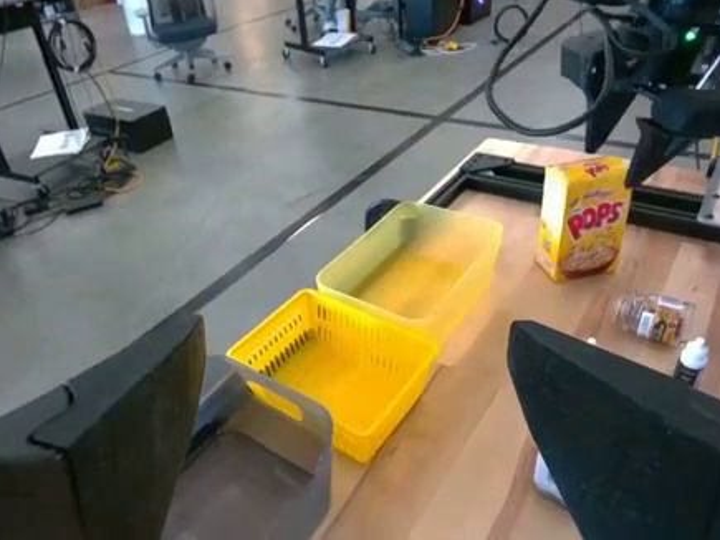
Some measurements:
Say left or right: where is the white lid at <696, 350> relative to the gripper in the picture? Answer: Right.
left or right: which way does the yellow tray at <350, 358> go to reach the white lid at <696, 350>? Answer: Right.
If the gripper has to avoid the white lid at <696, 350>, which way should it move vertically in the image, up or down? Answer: Up.
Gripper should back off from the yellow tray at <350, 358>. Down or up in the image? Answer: Up.
